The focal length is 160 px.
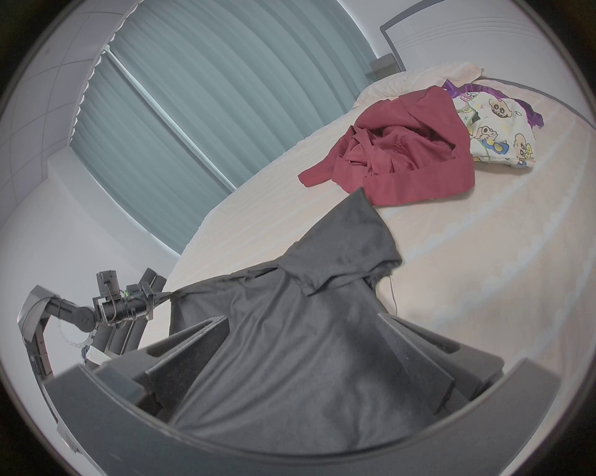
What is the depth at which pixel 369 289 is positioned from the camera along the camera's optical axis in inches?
5.97

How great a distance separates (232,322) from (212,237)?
22.71 inches

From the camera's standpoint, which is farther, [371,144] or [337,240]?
[371,144]

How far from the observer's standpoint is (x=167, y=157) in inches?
50.24

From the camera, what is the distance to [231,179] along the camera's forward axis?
151.2 cm

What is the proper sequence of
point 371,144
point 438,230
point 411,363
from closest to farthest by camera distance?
point 411,363
point 438,230
point 371,144

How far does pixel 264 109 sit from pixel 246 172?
0.613 metres

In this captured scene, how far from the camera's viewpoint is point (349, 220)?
21.1cm

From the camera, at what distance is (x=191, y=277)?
0.558 meters

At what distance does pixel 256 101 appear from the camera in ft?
3.457

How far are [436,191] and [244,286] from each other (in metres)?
0.342

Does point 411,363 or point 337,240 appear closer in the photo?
point 411,363

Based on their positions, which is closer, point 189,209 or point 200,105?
point 200,105

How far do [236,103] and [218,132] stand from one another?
0.303 metres

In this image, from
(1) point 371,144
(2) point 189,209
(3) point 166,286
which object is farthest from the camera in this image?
(2) point 189,209

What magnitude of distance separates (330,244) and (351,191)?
0.399 feet

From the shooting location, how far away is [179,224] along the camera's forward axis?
1.861m

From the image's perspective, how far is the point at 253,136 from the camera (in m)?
1.253

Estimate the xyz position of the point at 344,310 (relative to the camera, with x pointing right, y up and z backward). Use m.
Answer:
(0.049, -0.076, -0.155)

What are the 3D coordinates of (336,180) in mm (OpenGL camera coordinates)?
(82, 122, -323)

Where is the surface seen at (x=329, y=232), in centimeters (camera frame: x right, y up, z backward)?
(4.5, 0.8, -21.9)

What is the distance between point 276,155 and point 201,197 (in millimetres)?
976

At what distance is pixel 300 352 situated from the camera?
15.5 centimetres
